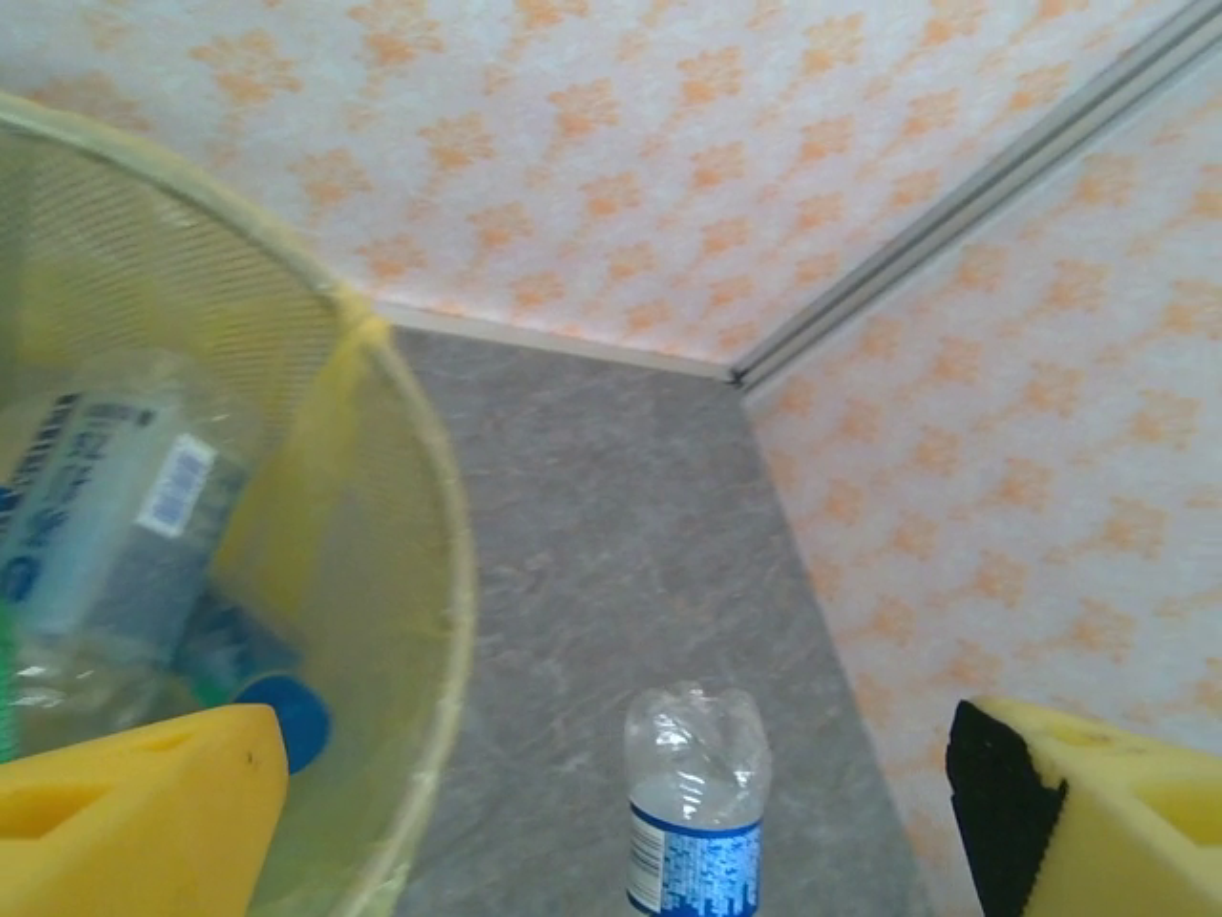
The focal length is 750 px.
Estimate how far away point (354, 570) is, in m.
0.274
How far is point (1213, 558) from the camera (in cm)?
59.8
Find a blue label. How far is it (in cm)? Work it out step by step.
Position in the image: (684, 870)
Opposite edges: (631, 860), (757, 865)
Size in the image = √((757 − 631)² + (865 − 860)²) = 126 px
True size ≈ 5.2 cm
Distance = focal length × true size / size in the image = 750 × 5.2 / 126 = 31.0 cm
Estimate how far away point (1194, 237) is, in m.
0.615
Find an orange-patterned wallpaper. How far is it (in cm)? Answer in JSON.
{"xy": [634, 172], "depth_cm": 61.4}
